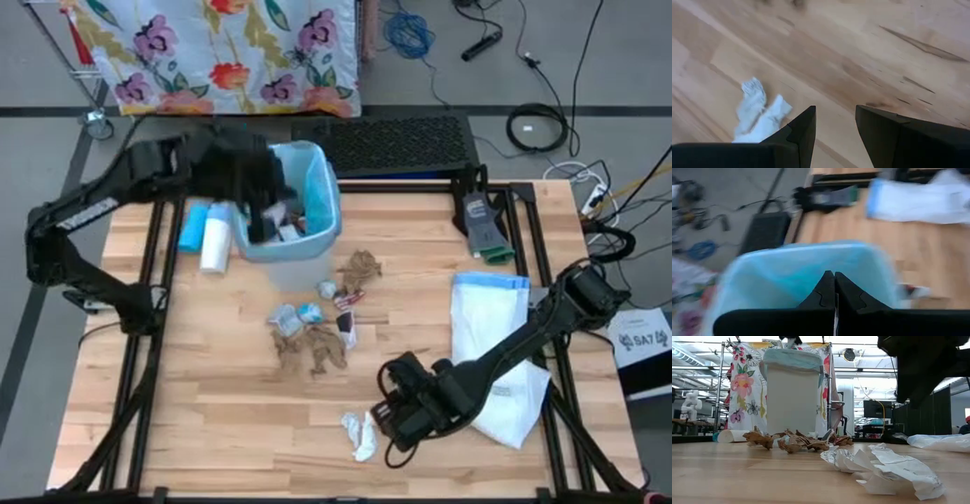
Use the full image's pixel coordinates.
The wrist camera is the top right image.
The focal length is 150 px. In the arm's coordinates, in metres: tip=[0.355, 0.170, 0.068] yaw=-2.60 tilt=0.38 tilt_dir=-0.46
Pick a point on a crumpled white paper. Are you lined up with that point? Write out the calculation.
Crumpled white paper: pixel (758, 112)
Where the gripper would land: (843, 98)
Offset right in the picture ≈ -0.106 m
Offset up in the picture ≈ -0.019 m
Picture right, in the arm's axes = (cos(yaw), sin(yaw)) = (cos(-2.60), sin(-2.60)) = (-0.857, -0.516)
Picture up, in the arm's axes = (-sin(yaw), cos(yaw)) = (0.516, -0.857)
Move = offset right · picture right + offset up · picture up = -0.106 · (-0.857, -0.516) + (-0.019) · (0.516, -0.857) = (0.081, 0.071) m
Target = tip + move = (0.355, 0.170) + (0.081, 0.071) = (0.436, 0.241) m
Distance to move = √(0.081² + 0.071²) = 0.108 m
Lined up (within 0.02 m)? 0.108 ≥ 0.02, so no
